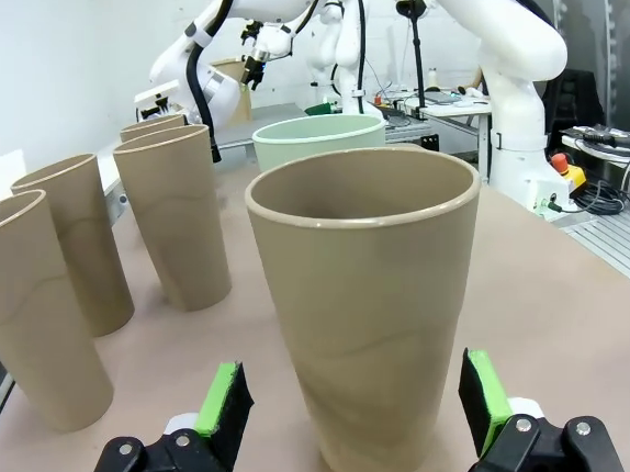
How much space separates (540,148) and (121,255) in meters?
0.76

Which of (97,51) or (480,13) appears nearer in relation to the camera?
(480,13)

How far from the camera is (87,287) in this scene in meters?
0.32

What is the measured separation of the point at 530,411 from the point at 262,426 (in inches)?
7.51

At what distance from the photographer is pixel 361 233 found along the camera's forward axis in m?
0.11

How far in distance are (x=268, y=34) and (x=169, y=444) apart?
1802 millimetres

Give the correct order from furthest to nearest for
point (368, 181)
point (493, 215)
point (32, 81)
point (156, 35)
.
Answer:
point (156, 35) → point (32, 81) → point (493, 215) → point (368, 181)

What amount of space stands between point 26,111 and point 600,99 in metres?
3.86

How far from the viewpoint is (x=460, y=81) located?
2.97 metres

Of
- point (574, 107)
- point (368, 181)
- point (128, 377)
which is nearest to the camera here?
point (368, 181)

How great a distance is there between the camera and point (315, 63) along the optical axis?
2433 mm

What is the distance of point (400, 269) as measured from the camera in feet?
0.38

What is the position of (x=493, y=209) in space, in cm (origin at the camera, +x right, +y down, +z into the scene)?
(24.0, -3.7, 49.9)

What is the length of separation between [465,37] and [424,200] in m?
3.33

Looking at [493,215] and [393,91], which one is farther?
[393,91]

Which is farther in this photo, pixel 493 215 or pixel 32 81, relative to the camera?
pixel 32 81

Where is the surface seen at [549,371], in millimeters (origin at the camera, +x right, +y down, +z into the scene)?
(168, 96, 240)

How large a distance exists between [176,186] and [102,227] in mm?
85

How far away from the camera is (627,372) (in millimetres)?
217

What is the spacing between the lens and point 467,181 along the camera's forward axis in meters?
0.14

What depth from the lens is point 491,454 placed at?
7.3cm

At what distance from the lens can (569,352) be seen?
9.88 inches

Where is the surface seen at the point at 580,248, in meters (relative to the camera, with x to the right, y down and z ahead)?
(0.299, 0.012, 0.381)
